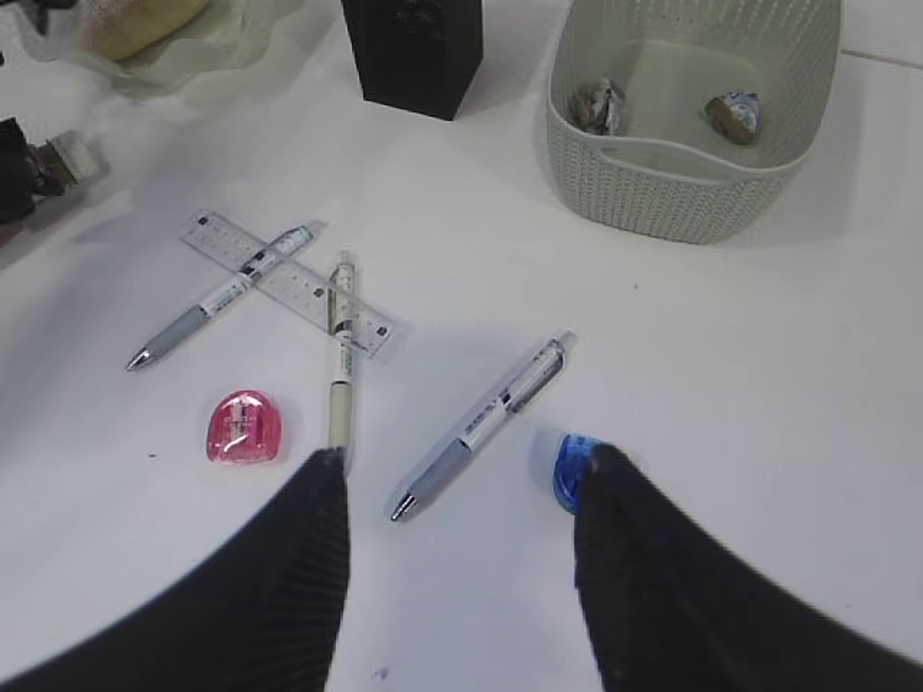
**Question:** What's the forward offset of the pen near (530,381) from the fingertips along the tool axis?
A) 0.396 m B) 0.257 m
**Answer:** B

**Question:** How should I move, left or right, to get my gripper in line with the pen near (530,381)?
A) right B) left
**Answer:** A

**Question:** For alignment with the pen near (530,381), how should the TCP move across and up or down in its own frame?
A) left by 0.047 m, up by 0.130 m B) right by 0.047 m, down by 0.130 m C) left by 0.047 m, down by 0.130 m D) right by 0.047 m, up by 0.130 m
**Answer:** B

